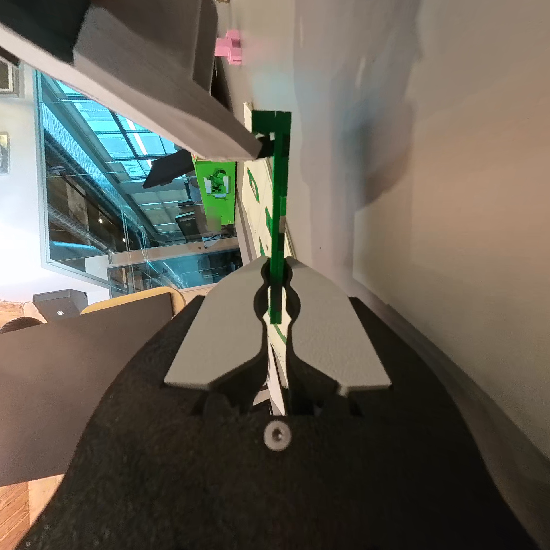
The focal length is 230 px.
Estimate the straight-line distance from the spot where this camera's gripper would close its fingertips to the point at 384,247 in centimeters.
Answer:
6.6

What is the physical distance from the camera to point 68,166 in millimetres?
3769

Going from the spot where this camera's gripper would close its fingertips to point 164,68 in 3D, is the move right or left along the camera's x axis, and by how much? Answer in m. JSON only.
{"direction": "left", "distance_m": 0.031}

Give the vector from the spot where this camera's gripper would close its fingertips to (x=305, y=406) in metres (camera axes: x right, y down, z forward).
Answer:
(0.022, 0.105, 0.024)

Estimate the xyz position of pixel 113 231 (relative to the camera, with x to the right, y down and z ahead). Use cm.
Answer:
(-335.9, -91.7, 481.0)

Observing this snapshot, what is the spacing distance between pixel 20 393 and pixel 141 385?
651 mm

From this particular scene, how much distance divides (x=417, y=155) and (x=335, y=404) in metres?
0.080

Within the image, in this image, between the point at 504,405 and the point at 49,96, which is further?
the point at 49,96

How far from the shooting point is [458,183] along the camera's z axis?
6.5 cm

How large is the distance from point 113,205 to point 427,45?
19.796ft

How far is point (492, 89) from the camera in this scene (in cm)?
5.4

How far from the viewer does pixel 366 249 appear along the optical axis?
11.1 centimetres

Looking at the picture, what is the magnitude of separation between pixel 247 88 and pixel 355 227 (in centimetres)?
25.8

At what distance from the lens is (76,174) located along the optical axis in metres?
3.895

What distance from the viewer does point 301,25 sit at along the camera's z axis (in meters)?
0.130

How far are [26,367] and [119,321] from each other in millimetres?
214

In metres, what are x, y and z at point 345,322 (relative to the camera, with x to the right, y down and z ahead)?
(0.026, 0.017, 0.084)

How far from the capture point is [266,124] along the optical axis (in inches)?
3.63

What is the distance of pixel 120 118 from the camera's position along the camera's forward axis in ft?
14.102

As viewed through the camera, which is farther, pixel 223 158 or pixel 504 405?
pixel 223 158

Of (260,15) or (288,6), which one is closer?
(288,6)

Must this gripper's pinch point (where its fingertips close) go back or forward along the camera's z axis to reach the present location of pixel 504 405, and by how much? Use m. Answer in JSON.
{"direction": "back", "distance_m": 0.080}

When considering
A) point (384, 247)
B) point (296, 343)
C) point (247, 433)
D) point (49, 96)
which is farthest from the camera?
point (49, 96)

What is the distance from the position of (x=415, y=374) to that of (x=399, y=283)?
0.038 m

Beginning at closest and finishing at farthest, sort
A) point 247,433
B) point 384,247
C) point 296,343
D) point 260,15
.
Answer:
point 247,433
point 296,343
point 384,247
point 260,15

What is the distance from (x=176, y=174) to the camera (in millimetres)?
1053

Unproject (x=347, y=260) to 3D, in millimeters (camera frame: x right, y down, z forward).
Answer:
(40, -8, 127)
